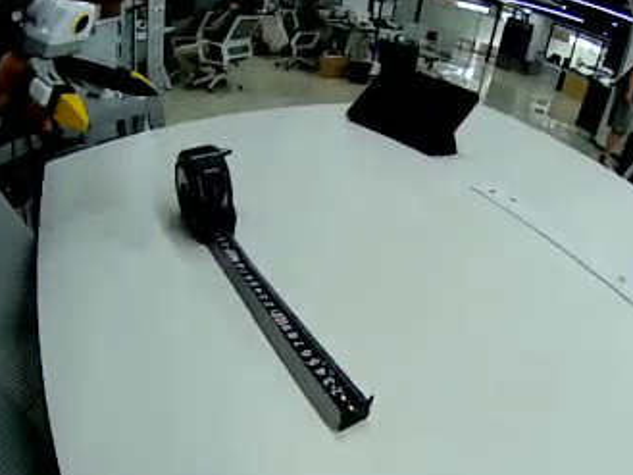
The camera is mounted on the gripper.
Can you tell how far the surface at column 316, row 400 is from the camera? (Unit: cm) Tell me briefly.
25.5 centimetres or so.

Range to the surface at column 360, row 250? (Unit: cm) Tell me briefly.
It's roughly 41.9 centimetres from the lens.

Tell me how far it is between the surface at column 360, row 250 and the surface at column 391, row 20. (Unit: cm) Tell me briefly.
Roughly 592.0 centimetres.

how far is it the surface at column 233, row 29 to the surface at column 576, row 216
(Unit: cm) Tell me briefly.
391.1 centimetres or so.

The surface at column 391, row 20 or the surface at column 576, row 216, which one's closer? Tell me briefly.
The surface at column 576, row 216, I think.

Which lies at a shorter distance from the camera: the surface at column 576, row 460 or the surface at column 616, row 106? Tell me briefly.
It's the surface at column 576, row 460.

